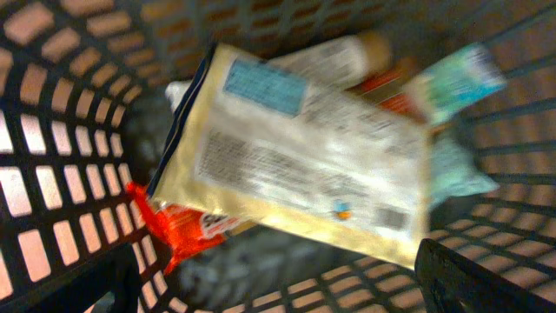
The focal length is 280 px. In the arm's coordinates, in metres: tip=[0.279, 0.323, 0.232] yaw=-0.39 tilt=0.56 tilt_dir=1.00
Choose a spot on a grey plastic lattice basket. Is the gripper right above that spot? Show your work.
Grey plastic lattice basket: pixel (93, 52)
Where the gripper would land: (259, 218)
Offset right in the image ≈ -0.118 m
Offset up in the image ≈ 0.114 m
Image right, in the arm's axes = (cos(yaw), sin(yaw)) = (cos(-0.39), sin(-0.39)) = (0.925, -0.380)
Image up, in the arm's axes = (-sin(yaw), cos(yaw)) = (0.380, 0.925)
Move = offset right × image right + offset up × image up = -0.118 × (0.925, -0.380) + 0.114 × (0.380, 0.925) = (-0.066, 0.150) m
Target = tip + move = (0.279, 0.323) + (-0.066, 0.150) = (0.213, 0.473) m
Length of the move = √((-0.066)² + 0.150²) = 0.164 m
Lined up (within 0.02 m)? 0.164 ≥ 0.02, so no
